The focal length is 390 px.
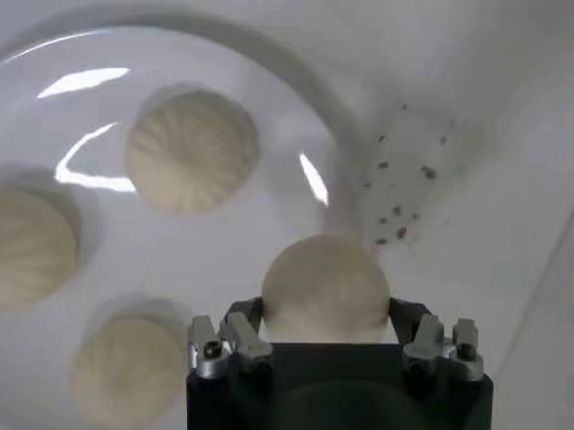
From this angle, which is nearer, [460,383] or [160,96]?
[460,383]

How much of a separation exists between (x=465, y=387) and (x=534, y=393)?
0.311 m

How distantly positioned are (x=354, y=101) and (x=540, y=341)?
292 millimetres

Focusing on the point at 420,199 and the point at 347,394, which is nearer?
the point at 347,394

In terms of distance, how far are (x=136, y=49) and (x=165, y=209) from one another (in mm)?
110

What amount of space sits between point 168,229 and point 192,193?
0.035 m

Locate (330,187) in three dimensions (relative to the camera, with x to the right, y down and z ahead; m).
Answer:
(0.034, -0.021, 0.298)

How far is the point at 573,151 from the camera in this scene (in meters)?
0.335

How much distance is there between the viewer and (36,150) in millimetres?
277

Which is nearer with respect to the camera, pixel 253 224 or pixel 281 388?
pixel 281 388

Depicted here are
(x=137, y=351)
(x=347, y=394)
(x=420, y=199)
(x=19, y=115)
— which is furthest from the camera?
(x=420, y=199)

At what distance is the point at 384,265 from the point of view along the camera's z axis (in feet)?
1.095

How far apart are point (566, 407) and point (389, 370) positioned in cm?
36.2

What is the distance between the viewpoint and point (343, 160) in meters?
0.291

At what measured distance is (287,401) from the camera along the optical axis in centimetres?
13.0

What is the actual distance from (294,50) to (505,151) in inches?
7.89

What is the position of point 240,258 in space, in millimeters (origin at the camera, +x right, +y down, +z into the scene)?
(-37, 35, 310)

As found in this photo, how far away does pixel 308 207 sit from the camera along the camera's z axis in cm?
30.4

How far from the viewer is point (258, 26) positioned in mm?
290

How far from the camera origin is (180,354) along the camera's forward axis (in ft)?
1.014

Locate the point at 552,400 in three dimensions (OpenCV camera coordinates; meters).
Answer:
(0.269, 0.188, 0.373)

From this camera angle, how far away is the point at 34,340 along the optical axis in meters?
0.301

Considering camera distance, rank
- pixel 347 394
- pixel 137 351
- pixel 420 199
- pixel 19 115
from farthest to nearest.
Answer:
1. pixel 420 199
2. pixel 137 351
3. pixel 19 115
4. pixel 347 394
